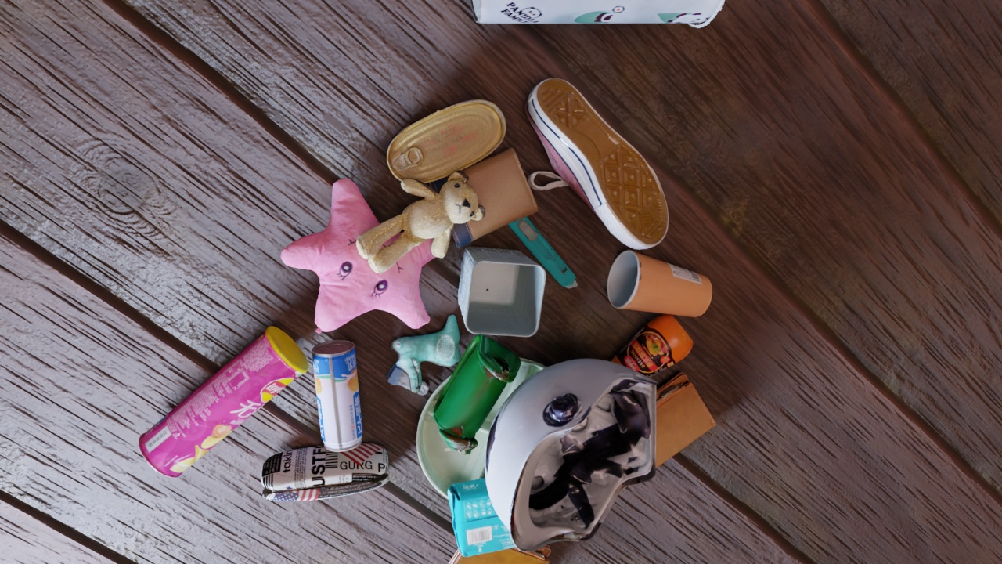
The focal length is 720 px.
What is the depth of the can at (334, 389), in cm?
91.6
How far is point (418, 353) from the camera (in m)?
0.920
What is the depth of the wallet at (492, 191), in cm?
89.2
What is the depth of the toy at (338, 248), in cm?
87.0
